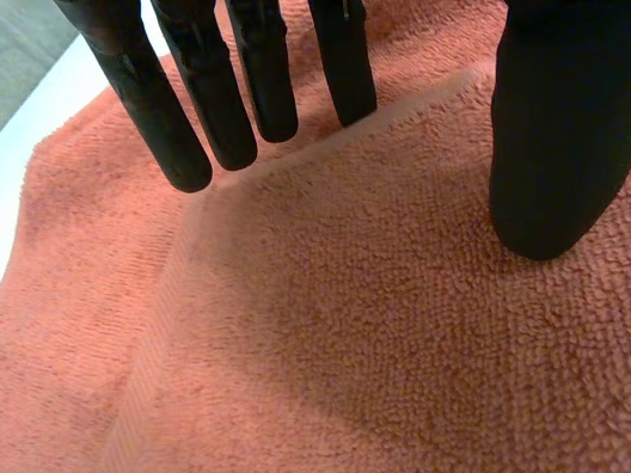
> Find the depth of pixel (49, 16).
Roughly 52.4 cm.
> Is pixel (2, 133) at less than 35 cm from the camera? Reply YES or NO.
NO.
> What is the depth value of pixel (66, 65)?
Roughly 50.0 cm.
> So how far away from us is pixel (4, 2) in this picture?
Roughly 49.2 cm.
